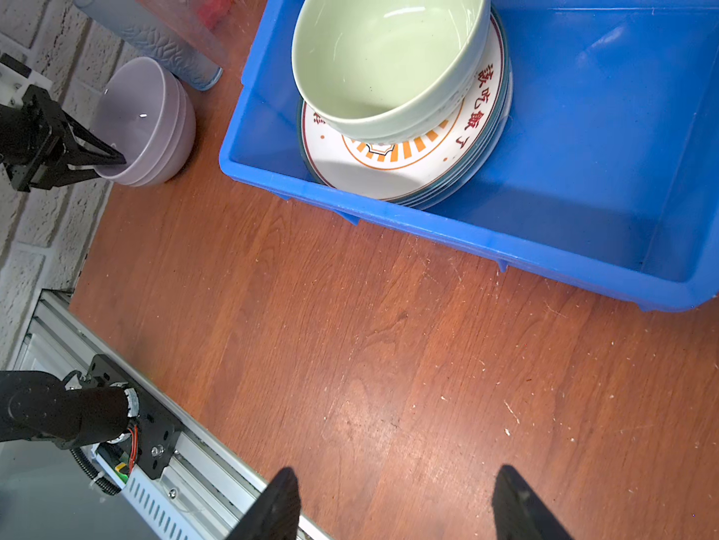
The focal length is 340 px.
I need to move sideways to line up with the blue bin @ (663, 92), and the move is 8 inches right.
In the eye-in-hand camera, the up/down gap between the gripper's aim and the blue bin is 4 inches up.
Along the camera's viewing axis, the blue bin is 10 inches out.
